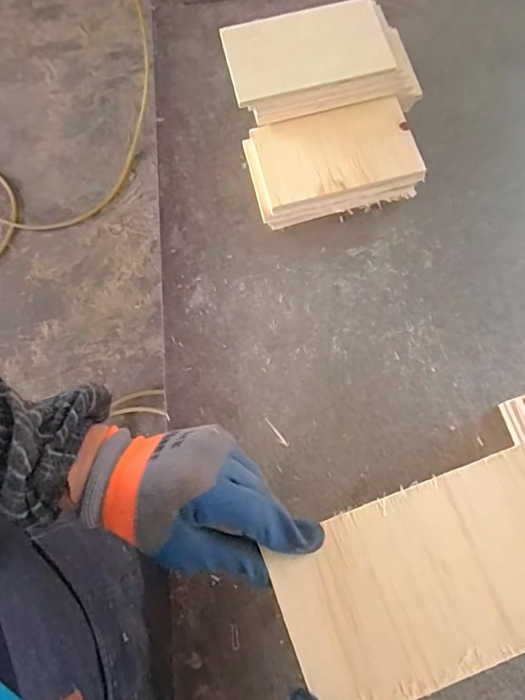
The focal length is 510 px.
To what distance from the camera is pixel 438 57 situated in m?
0.744

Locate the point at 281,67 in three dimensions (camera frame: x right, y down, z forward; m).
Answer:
(0.022, -0.331, 0.596)

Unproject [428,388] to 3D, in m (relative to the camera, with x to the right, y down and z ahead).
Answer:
(0.183, 0.042, 0.559)

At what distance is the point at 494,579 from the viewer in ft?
1.087

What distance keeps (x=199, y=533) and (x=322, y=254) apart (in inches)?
15.35

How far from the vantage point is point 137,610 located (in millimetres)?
519

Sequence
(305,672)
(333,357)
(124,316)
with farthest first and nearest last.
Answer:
(124,316) > (333,357) > (305,672)

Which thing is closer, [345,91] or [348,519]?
[348,519]

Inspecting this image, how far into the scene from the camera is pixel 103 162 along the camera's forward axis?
163.4 centimetres

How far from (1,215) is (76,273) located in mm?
290

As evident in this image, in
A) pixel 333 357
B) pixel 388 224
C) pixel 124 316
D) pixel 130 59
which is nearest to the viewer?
pixel 333 357

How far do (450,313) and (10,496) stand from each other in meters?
0.480

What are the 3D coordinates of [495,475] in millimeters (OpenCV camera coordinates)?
(163, 88, 355)

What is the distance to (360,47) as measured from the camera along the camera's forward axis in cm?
59.3

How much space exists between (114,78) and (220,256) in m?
1.435

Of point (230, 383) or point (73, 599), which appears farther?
point (230, 383)

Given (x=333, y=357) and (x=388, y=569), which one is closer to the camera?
(x=388, y=569)

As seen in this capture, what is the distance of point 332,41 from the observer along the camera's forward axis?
1.979ft

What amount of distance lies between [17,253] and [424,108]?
1.244m

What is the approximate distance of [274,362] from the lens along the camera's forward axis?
58.1cm

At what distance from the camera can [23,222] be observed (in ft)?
4.970

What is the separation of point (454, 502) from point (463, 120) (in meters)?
0.554

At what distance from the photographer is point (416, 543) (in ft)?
1.121
